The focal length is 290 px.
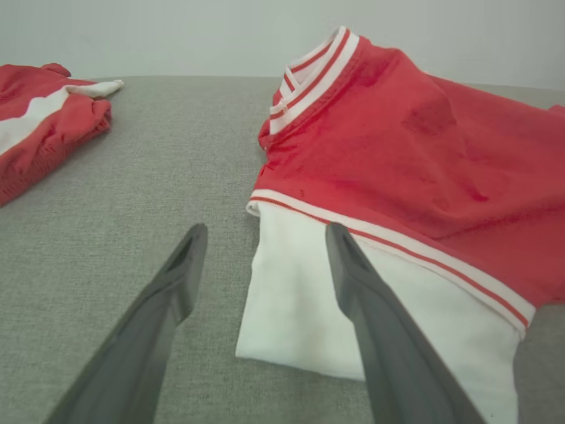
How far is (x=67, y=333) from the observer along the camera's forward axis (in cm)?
14.0

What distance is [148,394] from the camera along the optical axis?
0.201 ft

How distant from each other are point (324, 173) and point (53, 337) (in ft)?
0.607

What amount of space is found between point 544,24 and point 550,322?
0.700 m

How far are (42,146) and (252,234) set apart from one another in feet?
0.583

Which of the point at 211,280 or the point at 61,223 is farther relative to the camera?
the point at 61,223

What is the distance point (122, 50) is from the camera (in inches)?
21.86

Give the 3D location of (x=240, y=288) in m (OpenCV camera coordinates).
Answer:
(-0.024, 0.044, 0.162)

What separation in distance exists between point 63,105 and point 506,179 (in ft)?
1.267

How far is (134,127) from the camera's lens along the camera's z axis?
0.281 meters

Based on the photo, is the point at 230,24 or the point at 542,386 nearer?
the point at 542,386

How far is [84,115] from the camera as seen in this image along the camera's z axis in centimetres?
23.6

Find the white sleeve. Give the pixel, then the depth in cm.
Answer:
[298, 294], 15.4 cm

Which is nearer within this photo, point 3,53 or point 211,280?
point 211,280

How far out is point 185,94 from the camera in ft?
1.156

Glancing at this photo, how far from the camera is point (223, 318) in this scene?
0.493ft

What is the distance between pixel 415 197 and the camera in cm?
18.3

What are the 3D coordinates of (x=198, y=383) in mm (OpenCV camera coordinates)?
(-40, 81, 130)
